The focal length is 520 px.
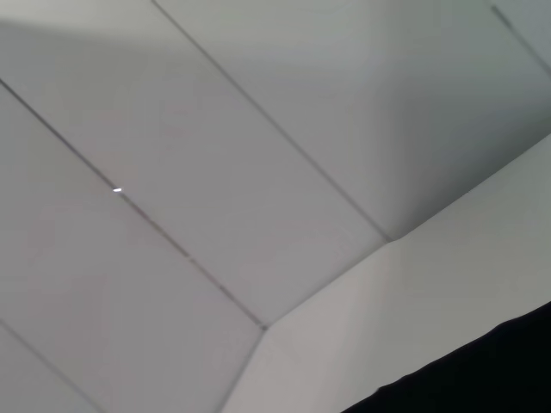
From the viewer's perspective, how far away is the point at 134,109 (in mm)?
1034

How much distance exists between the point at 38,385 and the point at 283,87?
0.647 metres

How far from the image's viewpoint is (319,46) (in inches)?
34.64

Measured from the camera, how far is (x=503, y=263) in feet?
2.056

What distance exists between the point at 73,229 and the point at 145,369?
1.012 feet

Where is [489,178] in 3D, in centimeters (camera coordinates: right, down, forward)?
(34.4, -4.9, 86.6)

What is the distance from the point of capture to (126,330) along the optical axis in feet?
3.295

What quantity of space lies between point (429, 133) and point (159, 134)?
518 millimetres

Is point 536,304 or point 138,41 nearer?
point 536,304

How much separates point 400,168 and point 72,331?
0.654m

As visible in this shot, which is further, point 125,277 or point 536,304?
point 125,277

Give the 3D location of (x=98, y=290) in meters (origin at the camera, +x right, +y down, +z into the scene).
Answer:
(-0.350, 0.158, 1.009)

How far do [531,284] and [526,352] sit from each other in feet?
0.324

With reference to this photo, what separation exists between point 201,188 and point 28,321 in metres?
0.397

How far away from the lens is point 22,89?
1.081m

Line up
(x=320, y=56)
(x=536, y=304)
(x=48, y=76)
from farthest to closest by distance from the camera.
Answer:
(x=48, y=76)
(x=320, y=56)
(x=536, y=304)

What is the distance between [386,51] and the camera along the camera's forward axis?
33.56 inches

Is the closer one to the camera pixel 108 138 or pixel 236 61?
pixel 236 61

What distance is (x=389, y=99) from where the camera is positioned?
2.893 ft

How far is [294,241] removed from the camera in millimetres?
1076

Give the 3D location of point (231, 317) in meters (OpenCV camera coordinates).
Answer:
(-0.112, 0.249, 1.183)

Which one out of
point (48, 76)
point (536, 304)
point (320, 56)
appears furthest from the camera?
point (48, 76)

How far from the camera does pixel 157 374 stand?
1.002 meters
